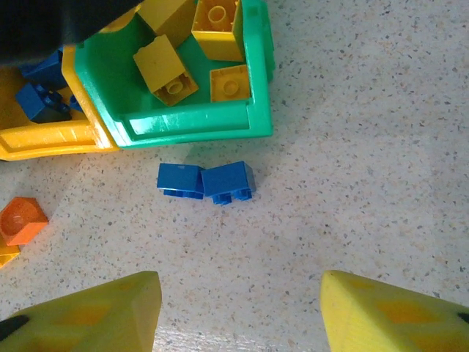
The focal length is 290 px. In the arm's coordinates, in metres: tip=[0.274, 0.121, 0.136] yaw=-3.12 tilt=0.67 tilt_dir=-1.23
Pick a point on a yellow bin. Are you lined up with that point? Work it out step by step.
Yellow bin: at (25, 139)
Where the gripper would land if lowered straight down: (280, 253)
Error right in the picture ≈ -0.200 m
Error up in the picture ≈ 0.092 m
Picture right, in the arm's axes = (cos(yaw), sin(yaw)) = (cos(-3.12), sin(-3.12)) = (-1.000, -0.022)
Picture up, in the arm's axes = (-sin(yaw), cos(yaw)) = (0.022, -1.000)
Move = error right · picture right + error up · picture up = -0.200 · (-1.000, -0.022) + 0.092 · (0.022, -1.000) = (0.202, -0.088) m
New position = tip + move = (0.274, 0.121) + (0.202, -0.088) = (0.476, 0.033) m
Length of the move = √(0.202² + (-0.088)²) = 0.220 m
Lined up (within 0.02 m)? 0.220 ≥ 0.02, so no
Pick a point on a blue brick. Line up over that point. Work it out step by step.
Blue brick: at (179, 180)
Where the gripper would land if lowered straight down: (280, 253)
Error right in the picture ≈ -0.066 m
Error up in the picture ≈ 0.053 m
Picture right, in the arm's axes = (cos(yaw), sin(yaw)) = (cos(-3.12), sin(-3.12)) = (-1.000, -0.022)
Picture up, in the arm's axes = (-sin(yaw), cos(yaw)) = (0.022, -1.000)
Move = error right · picture right + error up · picture up = -0.066 · (-1.000, -0.022) + 0.053 · (0.022, -1.000) = (0.067, -0.052) m
New position = tip + move = (0.274, 0.121) + (0.067, -0.052) = (0.341, 0.069) m
Length of the move = √(0.067² + (-0.052)²) = 0.085 m
Already lined up (within 0.02 m)? 0.085 ≥ 0.02, so no
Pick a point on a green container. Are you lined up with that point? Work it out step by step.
Green container: at (139, 121)
Where the gripper would land if lowered straight down: (280, 253)
Error right in the picture ≈ -0.092 m
Error up in the picture ≈ 0.095 m
Picture right, in the arm's axes = (cos(yaw), sin(yaw)) = (cos(-3.12), sin(-3.12)) = (-1.000, -0.022)
Picture up, in the arm's axes = (-sin(yaw), cos(yaw)) = (0.022, -1.000)
Move = error right · picture right + error up · picture up = -0.092 · (-1.000, -0.022) + 0.095 · (0.022, -1.000) = (0.094, -0.093) m
New position = tip + move = (0.274, 0.121) + (0.094, -0.093) = (0.368, 0.028) m
Length of the move = √(0.094² + (-0.093)²) = 0.132 m
Lined up (within 0.02 m)? 0.132 ≥ 0.02, so no
